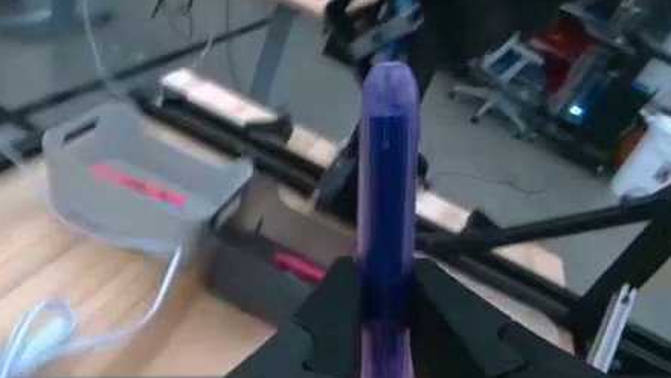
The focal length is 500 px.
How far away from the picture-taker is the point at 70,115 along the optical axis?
6.986 ft

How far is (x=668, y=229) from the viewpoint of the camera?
58.8cm

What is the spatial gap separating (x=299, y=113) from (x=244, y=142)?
6.801 ft

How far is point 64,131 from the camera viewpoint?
53.6cm

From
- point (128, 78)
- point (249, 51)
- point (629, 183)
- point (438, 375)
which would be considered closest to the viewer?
point (438, 375)

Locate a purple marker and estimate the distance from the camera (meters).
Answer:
(386,163), 0.090 meters

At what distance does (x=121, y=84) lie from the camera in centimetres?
246.2

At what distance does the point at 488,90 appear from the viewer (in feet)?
12.894

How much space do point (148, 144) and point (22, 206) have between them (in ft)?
0.522

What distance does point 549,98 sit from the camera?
12.486 feet

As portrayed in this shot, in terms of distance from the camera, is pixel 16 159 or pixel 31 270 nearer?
pixel 31 270

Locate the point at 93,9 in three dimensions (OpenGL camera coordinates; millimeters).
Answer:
(-1457, 1080, -2998)

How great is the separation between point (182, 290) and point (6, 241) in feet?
0.578

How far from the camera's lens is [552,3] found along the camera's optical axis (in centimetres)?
24.0

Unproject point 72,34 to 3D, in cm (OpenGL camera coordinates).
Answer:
(-142.7, 84.0, -269.7)

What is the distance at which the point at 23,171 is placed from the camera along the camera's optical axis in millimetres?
572

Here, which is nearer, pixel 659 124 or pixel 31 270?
pixel 31 270

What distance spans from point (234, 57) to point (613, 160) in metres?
2.899
